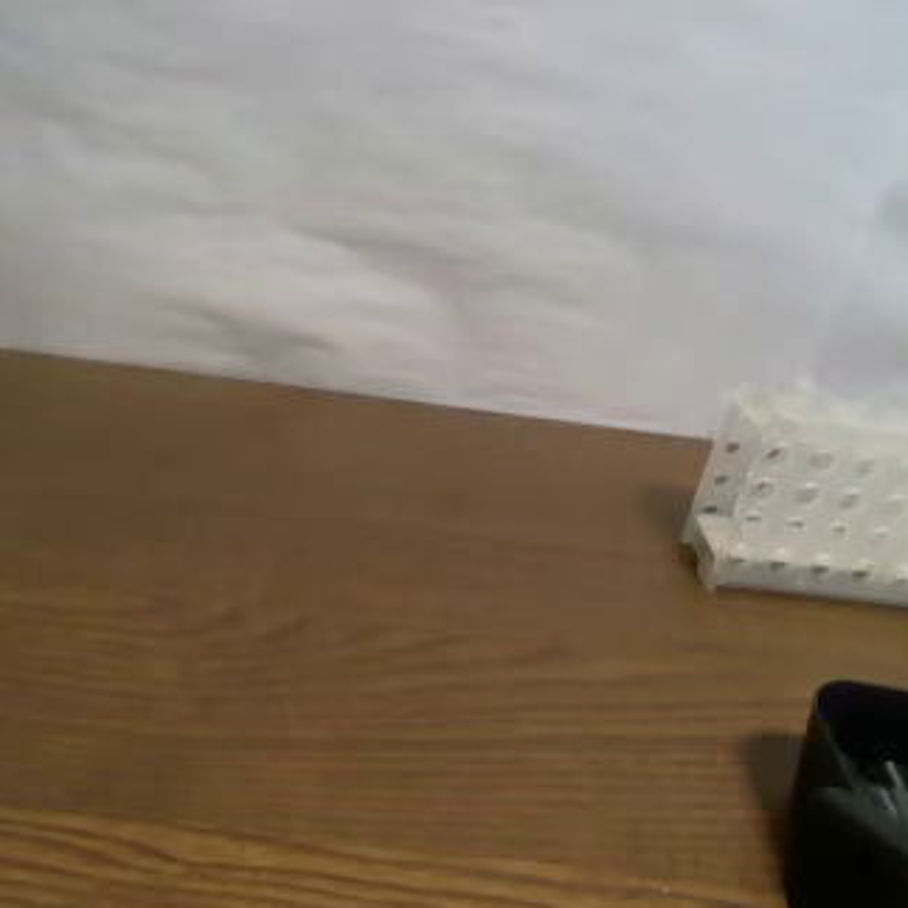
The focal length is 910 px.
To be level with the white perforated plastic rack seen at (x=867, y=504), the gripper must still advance 0.350 metres.
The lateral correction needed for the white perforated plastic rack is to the right.
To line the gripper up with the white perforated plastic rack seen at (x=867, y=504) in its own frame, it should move 0.241 metres right and 0.126 metres down.
